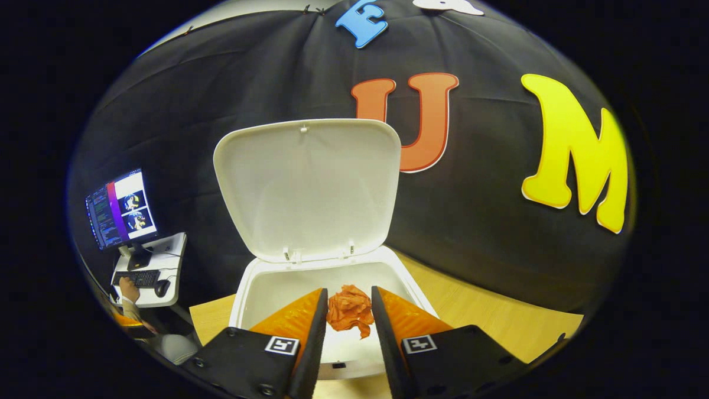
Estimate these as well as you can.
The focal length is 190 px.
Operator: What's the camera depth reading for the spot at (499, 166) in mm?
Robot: 305 mm
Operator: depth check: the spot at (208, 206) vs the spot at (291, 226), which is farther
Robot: The spot at (208, 206)
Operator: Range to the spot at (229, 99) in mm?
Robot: 618 mm
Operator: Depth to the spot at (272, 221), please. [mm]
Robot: 216 mm
